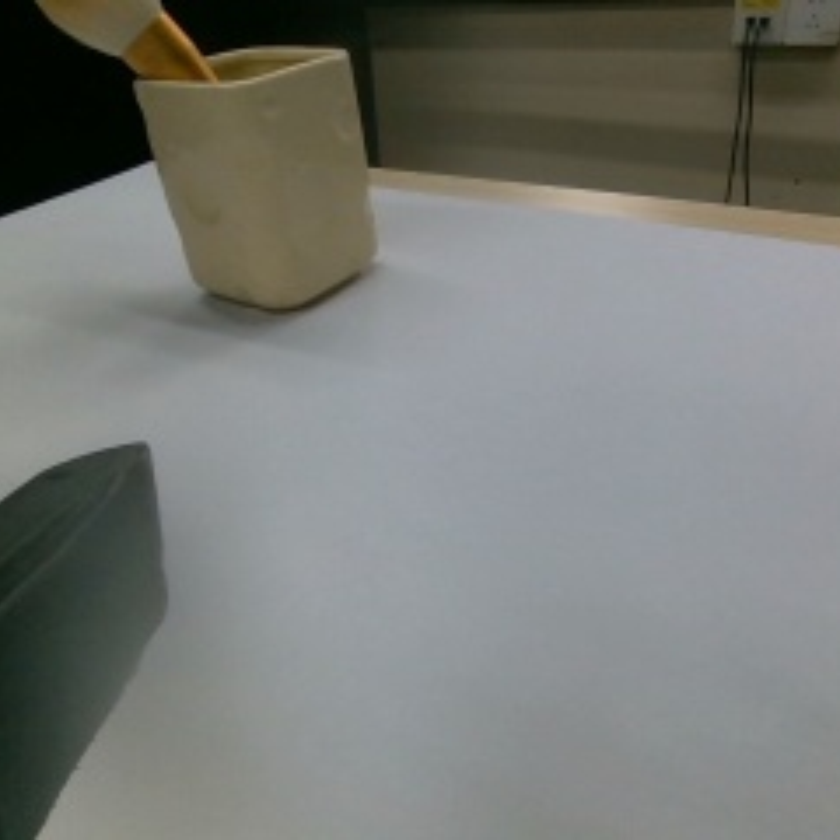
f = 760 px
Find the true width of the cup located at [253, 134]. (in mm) 96 millimetres
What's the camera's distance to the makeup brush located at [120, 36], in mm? 329 millimetres
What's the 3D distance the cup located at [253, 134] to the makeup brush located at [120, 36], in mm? 75 millimetres
